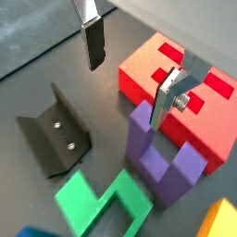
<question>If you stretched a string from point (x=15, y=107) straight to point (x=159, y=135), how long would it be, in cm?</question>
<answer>Measured point to point, point (x=15, y=107) and point (x=159, y=135) are 32.7cm apart.</answer>
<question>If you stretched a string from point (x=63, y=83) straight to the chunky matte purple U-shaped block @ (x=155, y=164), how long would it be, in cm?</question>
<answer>Measured point to point, point (x=63, y=83) and the chunky matte purple U-shaped block @ (x=155, y=164) are 26.2cm apart.</answer>
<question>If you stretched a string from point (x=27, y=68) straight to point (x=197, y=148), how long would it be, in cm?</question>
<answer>Measured point to point, point (x=27, y=68) and point (x=197, y=148) are 42.9cm apart.</answer>
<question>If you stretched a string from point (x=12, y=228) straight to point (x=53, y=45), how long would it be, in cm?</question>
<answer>Measured point to point, point (x=12, y=228) and point (x=53, y=45) are 34.9cm apart.</answer>
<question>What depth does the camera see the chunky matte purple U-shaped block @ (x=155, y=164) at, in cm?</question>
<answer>The chunky matte purple U-shaped block @ (x=155, y=164) lies at roughly 23.6cm from the camera.</answer>
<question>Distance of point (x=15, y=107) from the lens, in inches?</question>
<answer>In camera coordinates, point (x=15, y=107) has a depth of 12.9in.</answer>
